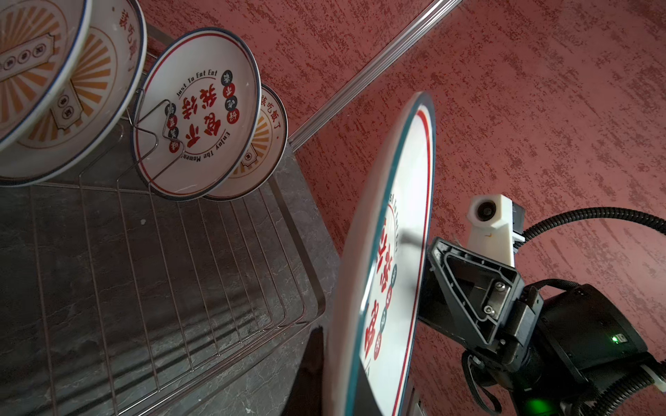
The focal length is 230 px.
Straight-line distance, the dish rack at pixel (159,288) to the spot at pixel (293,102): 56.5cm.
Of the pair the dish rack at pixel (159,288) and the spot at pixel (293,102), the one farther out is the spot at pixel (293,102).
Between the spot at pixel (77,32) and the spot at pixel (541,52), the greater distance from the camera belongs to the spot at pixel (541,52).
